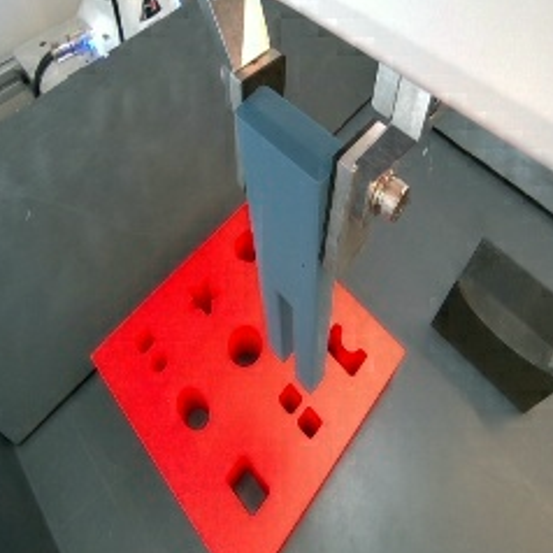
depth from camera for the spot at x=12, y=507
[a] 32cm
[b] 55cm
[a]
depth from camera for the red block near x=217, y=424
[a] 16cm
[b] 4cm
[c] 34cm
[d] 8cm
[c]
depth from camera for the spot at x=1, y=523
[a] 30cm
[b] 59cm
[a]
depth from camera for the spot at x=514, y=468
[a] 37cm
[b] 77cm
[a]
depth from camera for the spot at x=108, y=305
[a] 62cm
[b] 41cm
[b]
depth from camera for the spot at x=456, y=372
[a] 41cm
[b] 24cm
[a]
The red block near x=217, y=424 from the spot at x=108, y=305, distance?
[a] 6cm
[b] 10cm
[c] 17cm
[c]
Which is further into the scene, the spot at x=486, y=117 or the spot at x=530, y=514?
[a] the spot at x=530, y=514
[b] the spot at x=486, y=117
[a]
